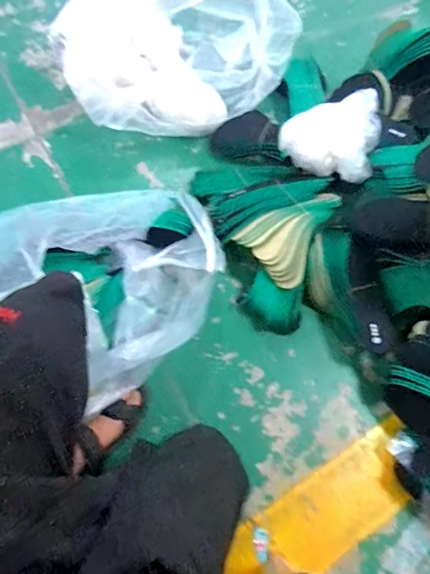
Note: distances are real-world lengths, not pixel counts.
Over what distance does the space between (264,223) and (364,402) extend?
0.413m

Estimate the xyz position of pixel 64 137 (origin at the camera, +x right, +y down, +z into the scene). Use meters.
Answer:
(-0.403, -0.404, 1.059)

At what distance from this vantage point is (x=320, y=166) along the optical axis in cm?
86.2

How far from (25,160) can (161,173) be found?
13.71 inches

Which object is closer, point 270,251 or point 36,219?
point 36,219

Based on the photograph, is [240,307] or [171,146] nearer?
[240,307]

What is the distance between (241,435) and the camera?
0.817 m

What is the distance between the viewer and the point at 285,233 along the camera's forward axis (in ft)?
2.761

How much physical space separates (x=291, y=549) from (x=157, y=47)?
118.4 cm

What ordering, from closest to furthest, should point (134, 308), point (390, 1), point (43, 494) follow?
point (43, 494) → point (134, 308) → point (390, 1)

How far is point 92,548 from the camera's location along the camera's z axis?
1.532 feet

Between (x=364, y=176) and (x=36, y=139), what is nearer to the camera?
(x=364, y=176)

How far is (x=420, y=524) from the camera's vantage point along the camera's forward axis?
2.504 feet

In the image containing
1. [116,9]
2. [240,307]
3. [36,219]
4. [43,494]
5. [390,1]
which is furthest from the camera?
[390,1]

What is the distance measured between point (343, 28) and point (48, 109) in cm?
98.6

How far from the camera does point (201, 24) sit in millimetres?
1198

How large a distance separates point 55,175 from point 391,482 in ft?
3.273

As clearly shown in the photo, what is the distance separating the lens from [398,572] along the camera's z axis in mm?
746

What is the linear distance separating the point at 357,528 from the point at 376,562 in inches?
2.27

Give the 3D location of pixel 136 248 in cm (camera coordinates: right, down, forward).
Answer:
(-17.0, -8.8, 88.1)

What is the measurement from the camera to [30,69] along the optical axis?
119.0 cm

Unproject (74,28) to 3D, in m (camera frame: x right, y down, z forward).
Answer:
(-0.376, -0.693, 1.029)

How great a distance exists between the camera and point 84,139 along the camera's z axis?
1.059 m
